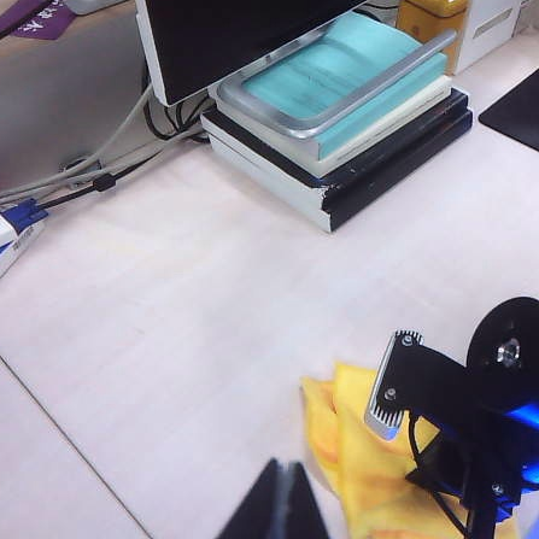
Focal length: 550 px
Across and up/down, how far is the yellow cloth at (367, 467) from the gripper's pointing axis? right: 3.0 cm, then down: 28.1 cm
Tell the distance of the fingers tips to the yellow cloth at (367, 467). 36.6 cm
